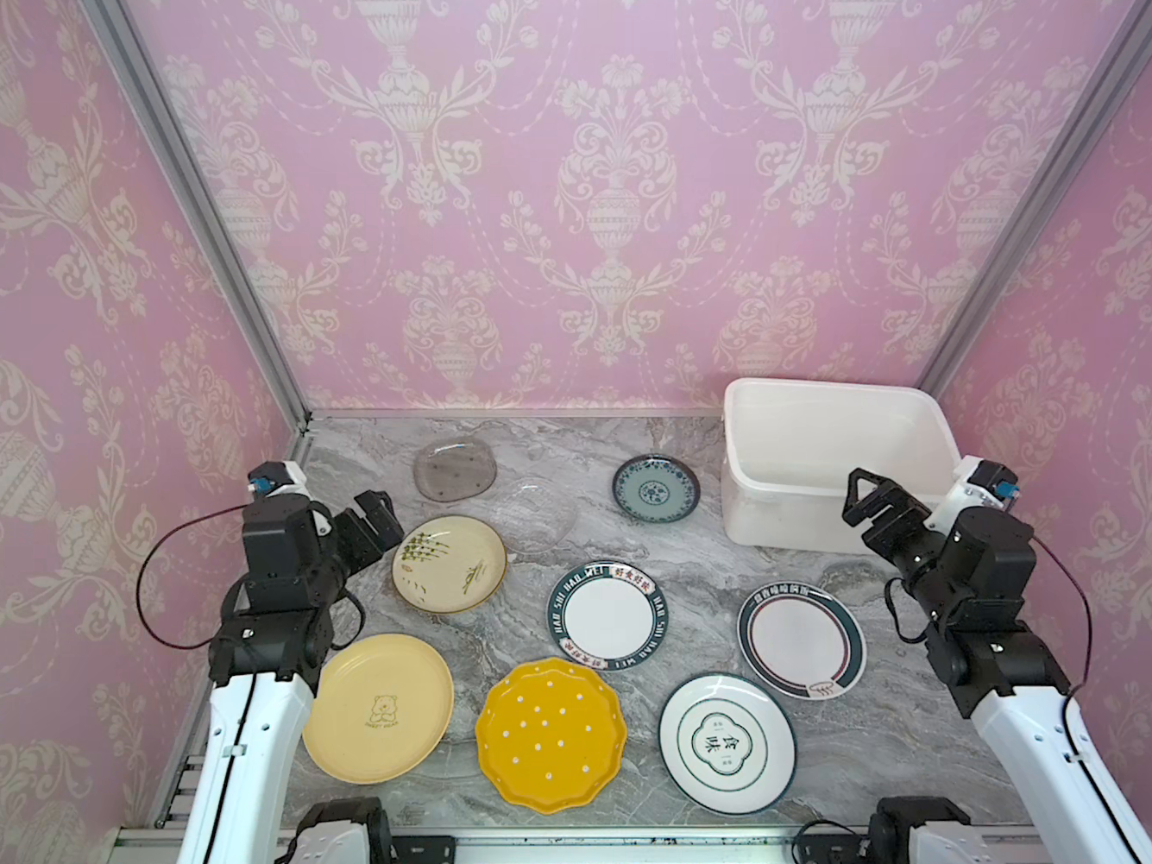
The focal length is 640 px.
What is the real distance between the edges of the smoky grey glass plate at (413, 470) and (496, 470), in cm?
14.6
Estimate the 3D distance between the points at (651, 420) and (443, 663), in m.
0.60
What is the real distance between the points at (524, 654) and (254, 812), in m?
0.52
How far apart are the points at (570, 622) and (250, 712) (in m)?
0.54
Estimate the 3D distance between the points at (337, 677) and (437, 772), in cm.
19.2
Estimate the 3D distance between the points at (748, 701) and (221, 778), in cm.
65.8
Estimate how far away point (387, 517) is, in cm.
69.3
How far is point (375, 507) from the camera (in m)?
0.69
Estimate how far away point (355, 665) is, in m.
0.91
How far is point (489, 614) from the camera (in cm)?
97.3
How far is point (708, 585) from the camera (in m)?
1.00
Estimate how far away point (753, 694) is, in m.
0.88
